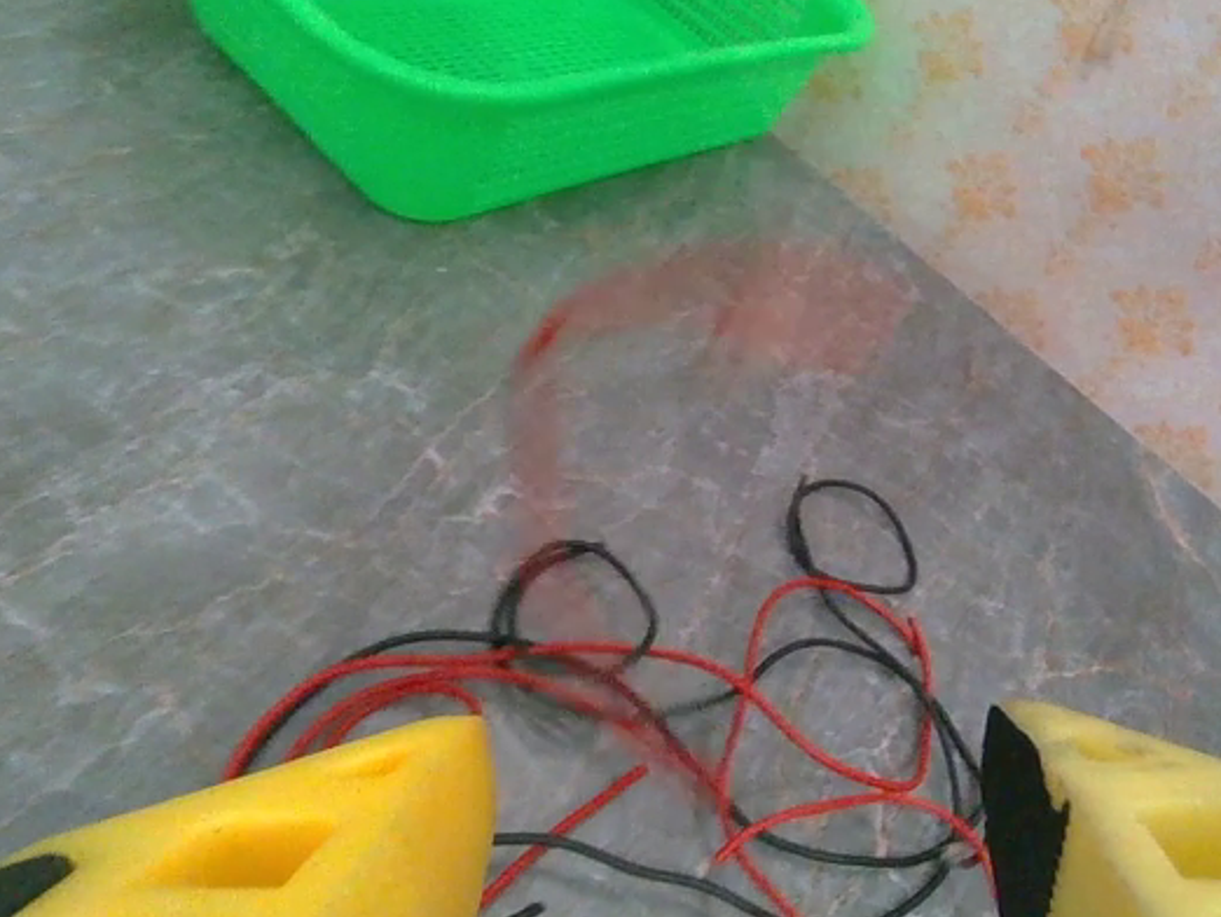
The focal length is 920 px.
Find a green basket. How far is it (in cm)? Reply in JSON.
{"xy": [581, 127], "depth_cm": 43.6}
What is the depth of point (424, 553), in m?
0.328
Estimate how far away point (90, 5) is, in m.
0.457
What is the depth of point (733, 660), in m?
0.345
